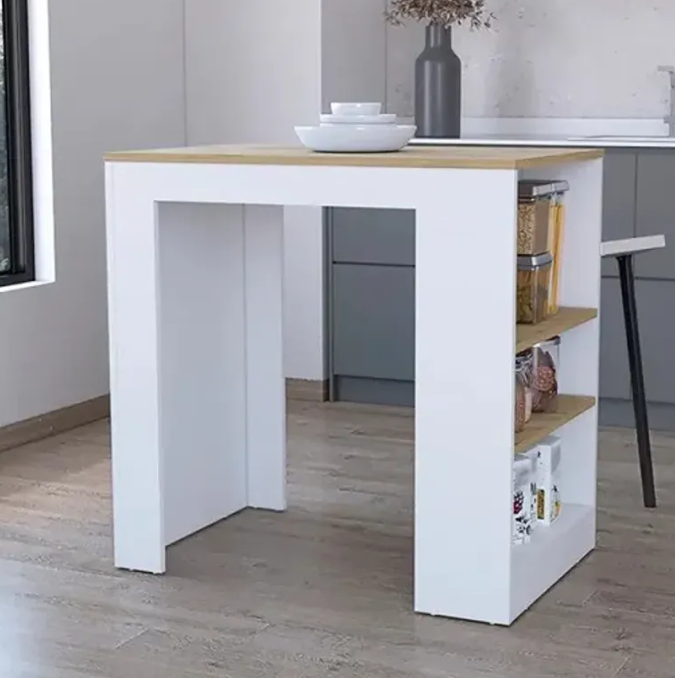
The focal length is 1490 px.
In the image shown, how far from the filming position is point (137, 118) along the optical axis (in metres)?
4.95

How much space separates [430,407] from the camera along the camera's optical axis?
292cm

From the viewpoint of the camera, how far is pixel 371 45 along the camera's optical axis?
17.4 feet

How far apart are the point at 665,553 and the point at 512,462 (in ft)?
2.32

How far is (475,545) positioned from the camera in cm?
292

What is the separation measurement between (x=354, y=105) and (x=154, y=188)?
46cm

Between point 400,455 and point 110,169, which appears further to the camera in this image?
point 400,455

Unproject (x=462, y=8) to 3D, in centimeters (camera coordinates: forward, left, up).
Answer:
(504, -42, 113)

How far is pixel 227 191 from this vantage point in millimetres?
3055

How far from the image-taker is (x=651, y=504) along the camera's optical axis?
12.3ft

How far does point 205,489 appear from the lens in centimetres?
357

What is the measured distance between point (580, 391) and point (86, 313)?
1.95m

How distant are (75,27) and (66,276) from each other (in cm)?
77

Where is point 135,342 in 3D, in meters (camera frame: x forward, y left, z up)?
(3.19, 0.43, -0.01)

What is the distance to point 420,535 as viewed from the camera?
2.97 meters

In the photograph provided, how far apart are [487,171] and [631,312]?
36.0 inches

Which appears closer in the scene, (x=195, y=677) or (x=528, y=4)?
(x=195, y=677)

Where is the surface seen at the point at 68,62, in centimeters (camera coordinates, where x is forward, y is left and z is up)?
(457, 83, 85)

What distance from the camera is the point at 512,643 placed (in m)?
2.81

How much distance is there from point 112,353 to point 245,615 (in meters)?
0.66

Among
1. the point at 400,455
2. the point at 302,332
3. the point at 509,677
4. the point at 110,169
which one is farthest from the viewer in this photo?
the point at 302,332

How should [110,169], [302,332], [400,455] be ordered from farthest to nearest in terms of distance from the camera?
[302,332]
[400,455]
[110,169]

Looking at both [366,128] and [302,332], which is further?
[302,332]
